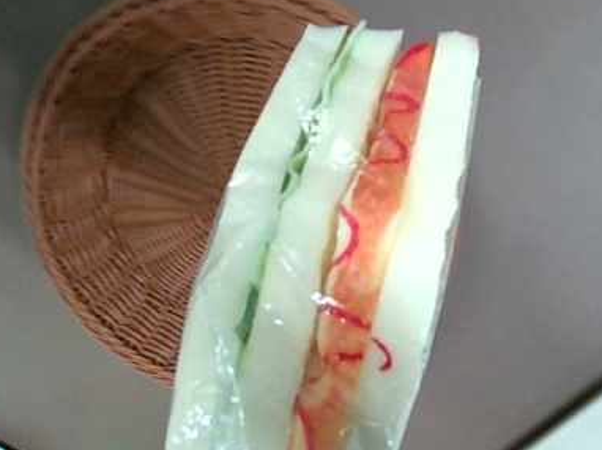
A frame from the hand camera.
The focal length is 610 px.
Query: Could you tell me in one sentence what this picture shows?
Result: A sandwich of white bread with green and red-orange fillings, wrapped in clear plastic, is in front of a round brown wicker basket on a grey surface.
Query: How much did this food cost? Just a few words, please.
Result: Can't tell from the photo.
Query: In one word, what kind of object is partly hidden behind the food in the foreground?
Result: Basket
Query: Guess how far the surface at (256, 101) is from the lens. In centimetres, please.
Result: 42.1 centimetres or so.
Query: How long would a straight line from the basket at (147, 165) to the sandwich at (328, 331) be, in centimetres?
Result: Close to 35.5 centimetres.
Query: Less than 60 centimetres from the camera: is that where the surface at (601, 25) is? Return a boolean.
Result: true
